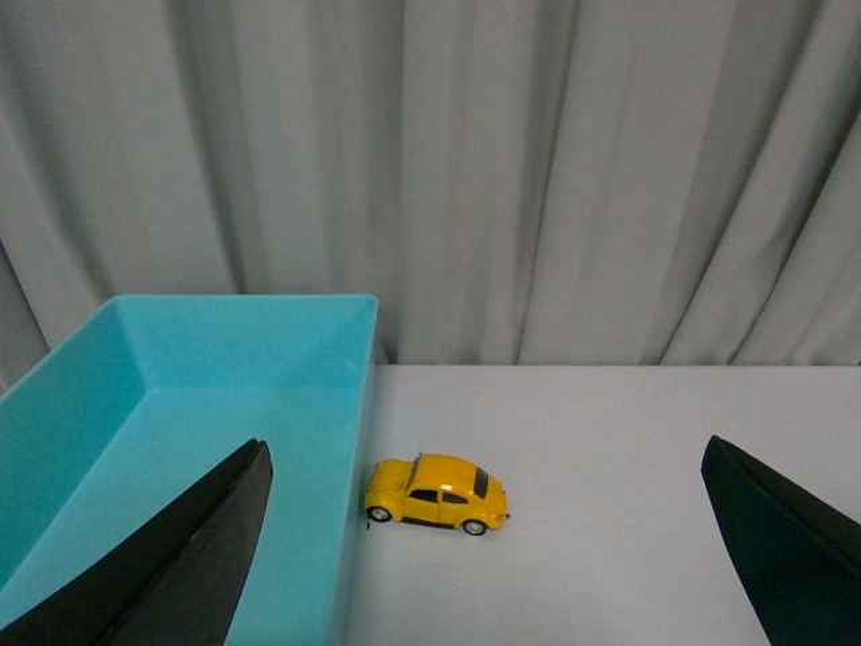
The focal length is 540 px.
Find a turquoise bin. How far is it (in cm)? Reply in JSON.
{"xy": [163, 382], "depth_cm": 51.6}
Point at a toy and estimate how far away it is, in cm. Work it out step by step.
Pixel: (435, 490)
Edge pixels: (368, 482), (506, 501)
Span in the image = √((506 - 368)² + (501 - 482)²) = 139 px
True span ≈ 10.2 cm
Depth = focal length · true span / span in the image = 540 · 10.2 / 139 = 39.6 cm
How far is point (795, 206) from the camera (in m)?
0.474
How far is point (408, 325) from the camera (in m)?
0.535
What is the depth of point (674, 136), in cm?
42.3
